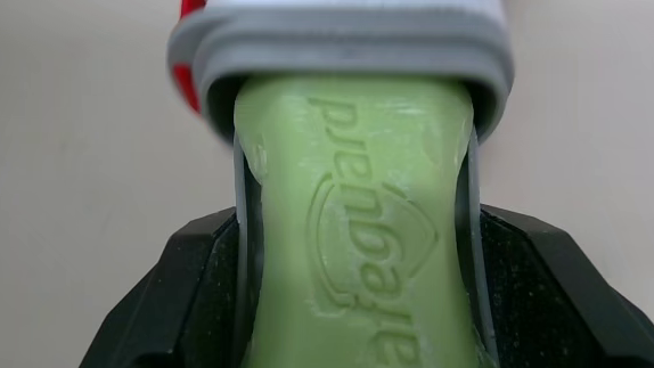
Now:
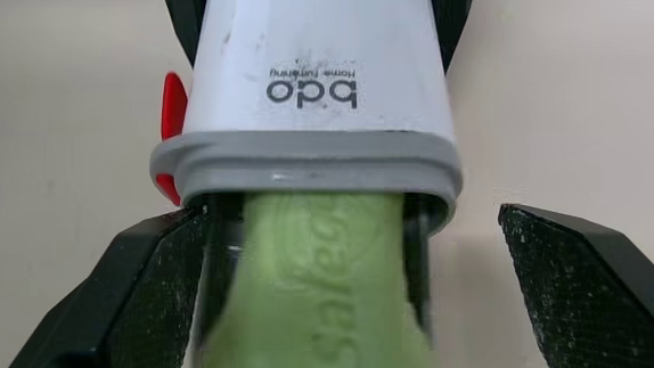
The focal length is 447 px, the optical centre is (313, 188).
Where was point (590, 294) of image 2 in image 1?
on the gripper
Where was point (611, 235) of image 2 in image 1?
on the gripper
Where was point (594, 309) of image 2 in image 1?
on the gripper
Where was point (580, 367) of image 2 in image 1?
on the gripper
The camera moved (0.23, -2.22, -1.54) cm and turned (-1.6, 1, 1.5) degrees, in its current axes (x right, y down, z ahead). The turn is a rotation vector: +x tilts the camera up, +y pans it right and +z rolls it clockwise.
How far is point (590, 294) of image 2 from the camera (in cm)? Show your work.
Match in image 1: it moves with the camera, so can't triangulate
Depth ~ 6.8 cm
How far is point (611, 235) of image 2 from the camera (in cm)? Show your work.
Match in image 1: it moves with the camera, so can't triangulate
Depth ~ 7.2 cm
